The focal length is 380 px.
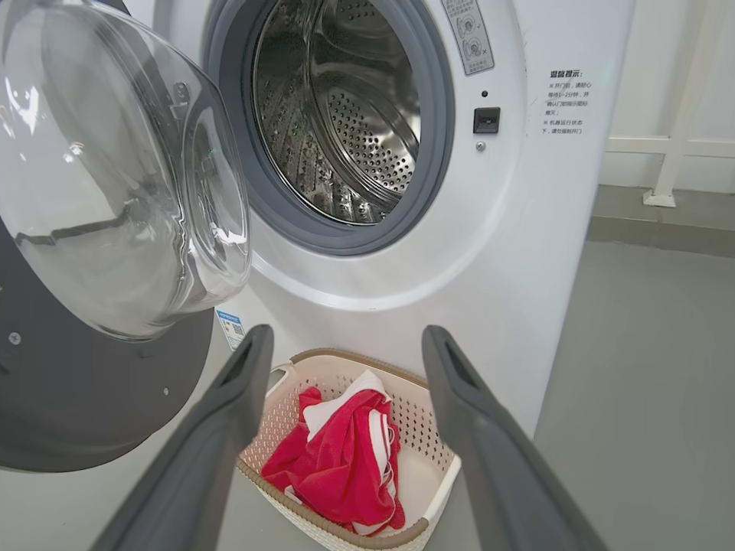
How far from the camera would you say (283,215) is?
1.820 ft

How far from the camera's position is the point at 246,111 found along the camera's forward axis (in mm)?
545

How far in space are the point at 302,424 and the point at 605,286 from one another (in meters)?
0.779

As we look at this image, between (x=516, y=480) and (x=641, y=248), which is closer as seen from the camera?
(x=516, y=480)

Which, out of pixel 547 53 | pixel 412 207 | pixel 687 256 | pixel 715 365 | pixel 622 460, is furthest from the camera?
pixel 687 256

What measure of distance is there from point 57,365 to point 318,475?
303 mm

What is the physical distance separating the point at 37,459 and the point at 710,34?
1.412 m

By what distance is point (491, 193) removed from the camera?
1.275ft

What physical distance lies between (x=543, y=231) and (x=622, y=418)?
0.438 meters

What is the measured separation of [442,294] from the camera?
451 mm

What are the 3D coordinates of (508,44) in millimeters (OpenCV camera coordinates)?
(111, -183, 321)

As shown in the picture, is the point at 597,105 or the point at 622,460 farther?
the point at 622,460

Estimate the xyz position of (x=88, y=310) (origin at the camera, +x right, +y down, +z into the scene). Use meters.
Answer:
(-0.196, 0.024, 0.246)

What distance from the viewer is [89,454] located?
0.756ft

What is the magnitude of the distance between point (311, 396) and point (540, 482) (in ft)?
1.849

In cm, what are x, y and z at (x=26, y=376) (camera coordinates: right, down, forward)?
(-19.7, 5.8, 19.4)

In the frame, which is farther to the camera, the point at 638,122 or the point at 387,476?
the point at 638,122

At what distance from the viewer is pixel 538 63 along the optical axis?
1.006 ft

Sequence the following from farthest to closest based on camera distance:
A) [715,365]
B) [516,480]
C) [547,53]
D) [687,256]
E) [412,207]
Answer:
[687,256], [715,365], [412,207], [547,53], [516,480]

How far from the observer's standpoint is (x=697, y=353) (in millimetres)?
718

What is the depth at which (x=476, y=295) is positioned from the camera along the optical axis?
0.431m

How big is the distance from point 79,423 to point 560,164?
16.14 inches

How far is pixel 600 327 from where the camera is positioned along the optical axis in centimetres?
80.3
